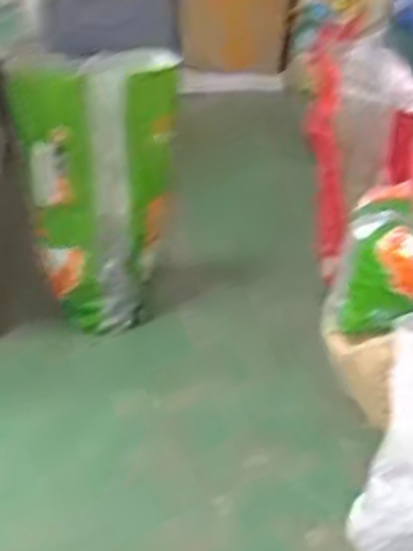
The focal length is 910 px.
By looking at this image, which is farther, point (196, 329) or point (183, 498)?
point (196, 329)

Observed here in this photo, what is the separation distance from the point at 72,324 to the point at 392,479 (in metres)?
1.18

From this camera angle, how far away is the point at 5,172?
274.4cm

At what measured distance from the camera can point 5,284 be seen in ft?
7.78

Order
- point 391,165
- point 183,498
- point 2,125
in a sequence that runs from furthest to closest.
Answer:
point 2,125 → point 391,165 → point 183,498

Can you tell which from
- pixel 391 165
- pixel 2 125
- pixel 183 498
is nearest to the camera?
pixel 183 498

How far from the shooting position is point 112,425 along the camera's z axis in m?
1.87

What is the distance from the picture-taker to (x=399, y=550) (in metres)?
1.50

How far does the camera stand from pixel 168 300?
8.083 ft

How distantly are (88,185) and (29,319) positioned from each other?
45.6cm

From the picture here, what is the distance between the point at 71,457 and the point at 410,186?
0.91m

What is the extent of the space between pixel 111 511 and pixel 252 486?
30.0 centimetres

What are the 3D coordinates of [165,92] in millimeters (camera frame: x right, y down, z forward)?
(-89, -393, 2083)

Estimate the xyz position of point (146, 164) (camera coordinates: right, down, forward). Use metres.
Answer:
(-0.138, -0.251, 2.175)

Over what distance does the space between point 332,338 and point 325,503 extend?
0.40 m

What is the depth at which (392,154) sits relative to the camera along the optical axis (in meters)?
2.31

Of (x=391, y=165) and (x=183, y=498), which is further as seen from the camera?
(x=391, y=165)

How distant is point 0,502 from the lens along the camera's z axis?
5.708 ft

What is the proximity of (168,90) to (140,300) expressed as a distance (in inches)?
21.00

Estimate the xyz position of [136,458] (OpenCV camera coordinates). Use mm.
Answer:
(-144, 377, 1853)

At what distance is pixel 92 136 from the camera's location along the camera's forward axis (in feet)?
7.04

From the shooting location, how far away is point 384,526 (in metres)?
1.50

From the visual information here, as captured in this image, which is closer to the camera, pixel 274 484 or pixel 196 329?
pixel 274 484
